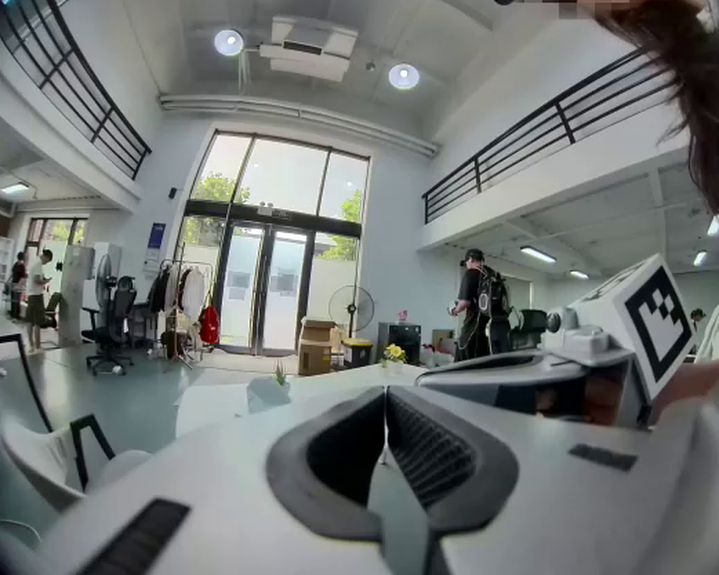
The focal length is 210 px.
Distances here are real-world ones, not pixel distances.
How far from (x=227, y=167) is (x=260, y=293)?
8.573 ft

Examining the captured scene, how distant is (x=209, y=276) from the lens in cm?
322.3

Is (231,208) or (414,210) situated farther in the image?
(414,210)

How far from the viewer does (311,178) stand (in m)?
3.907

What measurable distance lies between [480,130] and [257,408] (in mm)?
4301

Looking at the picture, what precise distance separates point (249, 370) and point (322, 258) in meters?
2.287

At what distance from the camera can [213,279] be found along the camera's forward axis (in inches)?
132.38

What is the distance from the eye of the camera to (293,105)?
10.133 feet

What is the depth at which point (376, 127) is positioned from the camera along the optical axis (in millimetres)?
3559

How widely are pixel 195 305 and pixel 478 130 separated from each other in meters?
5.410

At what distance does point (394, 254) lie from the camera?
4.000 meters

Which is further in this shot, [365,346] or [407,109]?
[407,109]

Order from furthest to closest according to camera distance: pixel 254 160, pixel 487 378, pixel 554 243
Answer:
pixel 254 160 → pixel 554 243 → pixel 487 378

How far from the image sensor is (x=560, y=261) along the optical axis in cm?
370.6

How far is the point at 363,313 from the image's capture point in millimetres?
3709

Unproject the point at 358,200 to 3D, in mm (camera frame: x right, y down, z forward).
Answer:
(-51, -1810, 4132)

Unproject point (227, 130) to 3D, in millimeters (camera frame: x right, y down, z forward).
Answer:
(-2886, -3279, 3419)

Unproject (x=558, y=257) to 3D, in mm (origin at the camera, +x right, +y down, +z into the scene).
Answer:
(4585, -709, 3544)

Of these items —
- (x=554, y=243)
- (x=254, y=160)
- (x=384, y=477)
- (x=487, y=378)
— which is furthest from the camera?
(x=254, y=160)

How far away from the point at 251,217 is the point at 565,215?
5.206m

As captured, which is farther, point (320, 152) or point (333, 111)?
point (320, 152)

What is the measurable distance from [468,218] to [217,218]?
434.4 centimetres

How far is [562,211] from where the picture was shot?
202.0 cm
